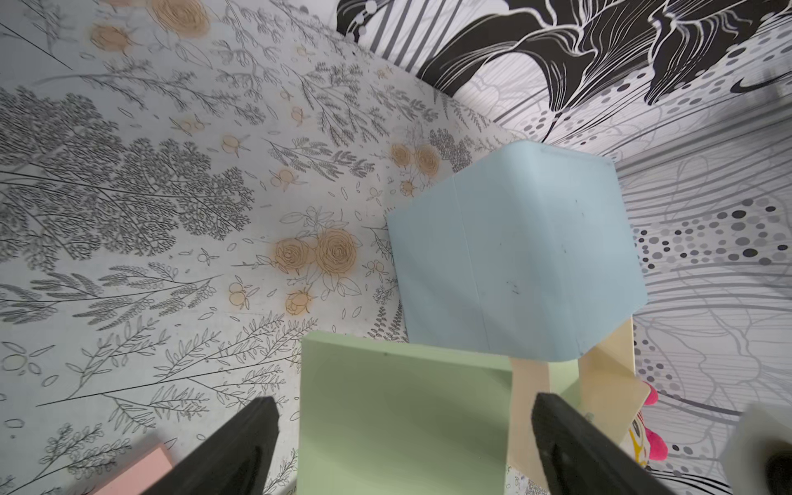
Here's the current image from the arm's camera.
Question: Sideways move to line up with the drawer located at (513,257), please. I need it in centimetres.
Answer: 7.1 cm right

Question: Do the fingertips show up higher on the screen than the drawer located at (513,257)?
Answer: no

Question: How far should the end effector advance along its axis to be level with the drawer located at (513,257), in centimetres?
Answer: 9.2 cm

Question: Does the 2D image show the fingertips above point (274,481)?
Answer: yes

